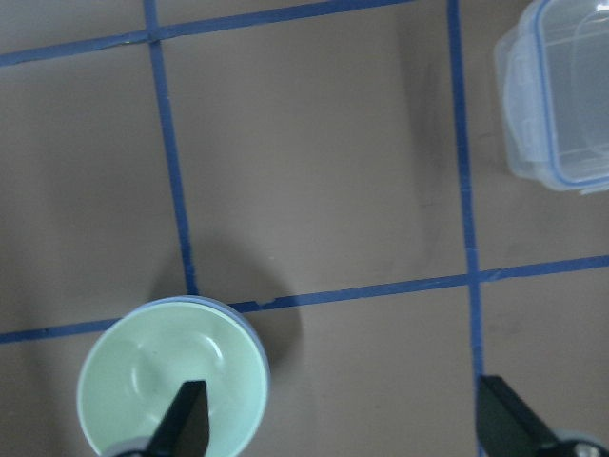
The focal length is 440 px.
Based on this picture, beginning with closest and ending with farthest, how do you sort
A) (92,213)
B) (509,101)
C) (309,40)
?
(509,101), (309,40), (92,213)

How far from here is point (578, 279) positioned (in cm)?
38.6

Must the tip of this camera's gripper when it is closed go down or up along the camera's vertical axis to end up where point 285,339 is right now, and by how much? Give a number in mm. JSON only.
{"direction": "down", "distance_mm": 43}

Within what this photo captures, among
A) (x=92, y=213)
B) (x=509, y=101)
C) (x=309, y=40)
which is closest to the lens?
(x=509, y=101)

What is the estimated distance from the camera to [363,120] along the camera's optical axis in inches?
14.63

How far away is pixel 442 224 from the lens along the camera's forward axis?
382 millimetres

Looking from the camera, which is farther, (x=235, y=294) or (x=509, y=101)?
(x=235, y=294)

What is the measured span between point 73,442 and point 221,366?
16.9 cm

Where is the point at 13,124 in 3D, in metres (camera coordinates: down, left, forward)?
(-0.090, 0.251, 0.378)

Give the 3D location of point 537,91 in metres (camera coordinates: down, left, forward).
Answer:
(-0.090, -0.153, 0.292)

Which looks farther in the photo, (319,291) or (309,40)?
(319,291)

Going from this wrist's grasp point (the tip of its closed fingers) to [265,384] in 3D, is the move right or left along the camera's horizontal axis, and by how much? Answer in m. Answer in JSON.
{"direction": "left", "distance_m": 0.043}

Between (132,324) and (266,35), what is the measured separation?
256 millimetres

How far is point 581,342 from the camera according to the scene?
15.47 inches

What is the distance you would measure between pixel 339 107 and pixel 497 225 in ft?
0.55

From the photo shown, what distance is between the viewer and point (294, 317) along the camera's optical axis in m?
0.40

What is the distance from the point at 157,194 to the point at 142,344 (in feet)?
0.43

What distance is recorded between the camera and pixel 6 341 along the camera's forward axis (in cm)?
40.6

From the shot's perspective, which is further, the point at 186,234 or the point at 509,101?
the point at 186,234

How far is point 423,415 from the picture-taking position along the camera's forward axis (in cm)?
40.7

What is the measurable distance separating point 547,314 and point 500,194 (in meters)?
0.12

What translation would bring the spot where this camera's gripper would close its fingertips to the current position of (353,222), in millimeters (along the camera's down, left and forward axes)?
(-63, -29, 224)

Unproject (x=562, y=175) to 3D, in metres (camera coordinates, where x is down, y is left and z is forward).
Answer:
(-0.036, -0.173, 0.298)

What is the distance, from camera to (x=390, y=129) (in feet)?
1.22

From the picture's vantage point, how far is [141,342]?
380 mm

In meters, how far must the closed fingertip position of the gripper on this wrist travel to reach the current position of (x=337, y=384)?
0.26

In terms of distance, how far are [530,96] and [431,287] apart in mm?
173
